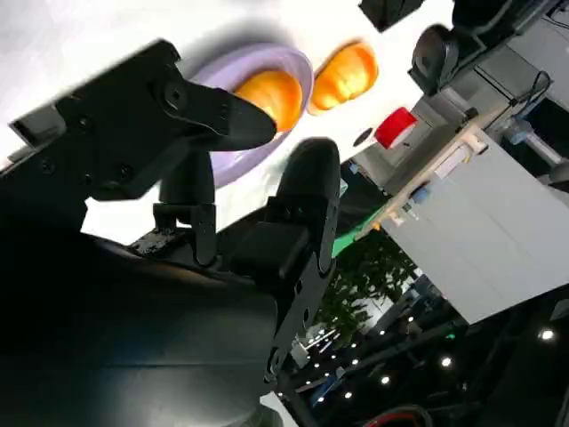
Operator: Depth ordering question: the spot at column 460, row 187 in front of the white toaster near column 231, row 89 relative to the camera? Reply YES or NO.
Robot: No white toaster visible
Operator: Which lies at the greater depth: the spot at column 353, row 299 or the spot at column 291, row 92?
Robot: The spot at column 353, row 299
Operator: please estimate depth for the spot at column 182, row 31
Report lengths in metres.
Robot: 0.245 m
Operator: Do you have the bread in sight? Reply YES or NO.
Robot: YES
